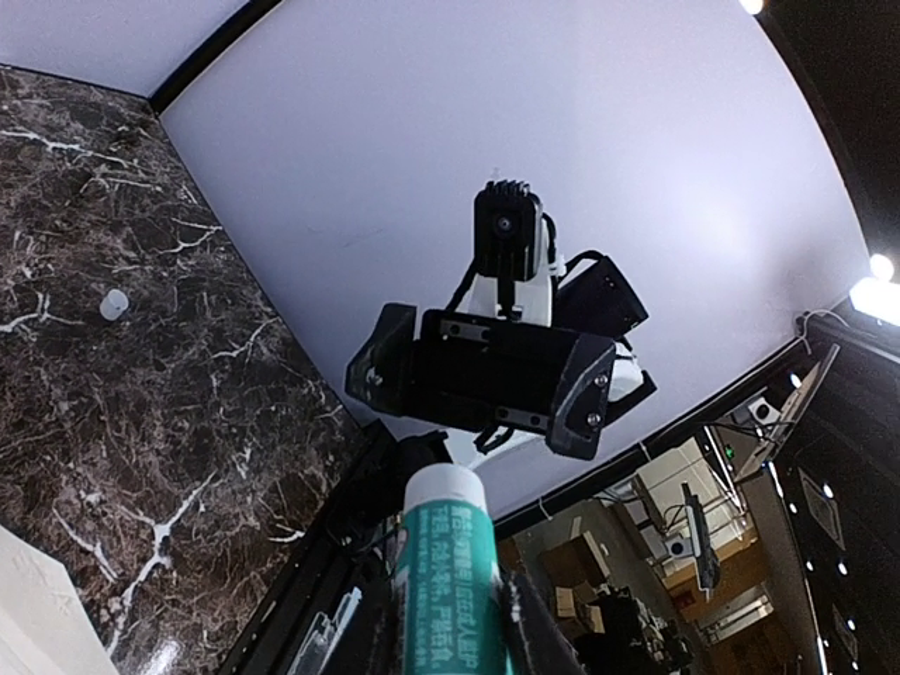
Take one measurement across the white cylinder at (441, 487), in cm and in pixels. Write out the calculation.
Actual size ≈ 1.9 cm
Opposite edges: (407, 487), (483, 488)
Size in pixels = √((483 − 407)² + (488 − 487)²) = 76 px
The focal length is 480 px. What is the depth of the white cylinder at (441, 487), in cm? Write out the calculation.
Distance from the camera = focal length × actual size ÷ size in pixels = 480 × 1.9 ÷ 76 = 12.0 cm
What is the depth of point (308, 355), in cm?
80.7
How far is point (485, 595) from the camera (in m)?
0.08
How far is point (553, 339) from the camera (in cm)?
26.1
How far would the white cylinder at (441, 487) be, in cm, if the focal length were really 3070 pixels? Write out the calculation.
Distance from the camera = focal length × actual size ÷ size in pixels = 3070 × 1.9 ÷ 76 = 76.8 cm
